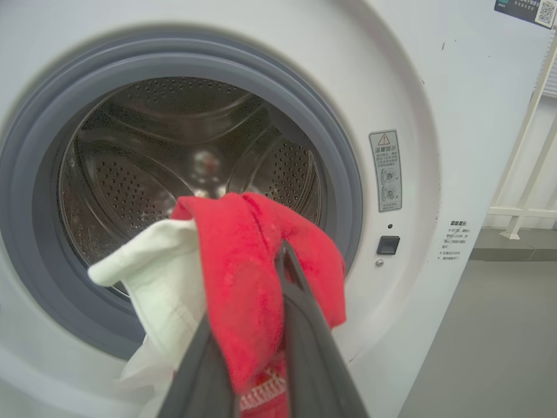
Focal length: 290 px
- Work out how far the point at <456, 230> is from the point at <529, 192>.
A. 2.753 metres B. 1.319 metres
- B
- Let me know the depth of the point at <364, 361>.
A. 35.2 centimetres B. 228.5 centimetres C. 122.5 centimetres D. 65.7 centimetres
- A
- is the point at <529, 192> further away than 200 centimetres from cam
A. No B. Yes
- A
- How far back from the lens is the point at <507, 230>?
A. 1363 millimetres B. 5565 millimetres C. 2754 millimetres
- A
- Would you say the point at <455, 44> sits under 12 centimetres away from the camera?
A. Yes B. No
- B
